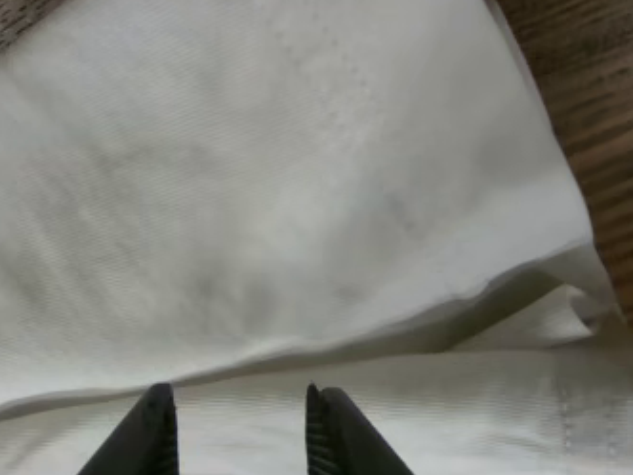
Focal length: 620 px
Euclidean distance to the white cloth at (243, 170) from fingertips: 4 cm.
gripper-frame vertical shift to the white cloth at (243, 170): 3 cm up.
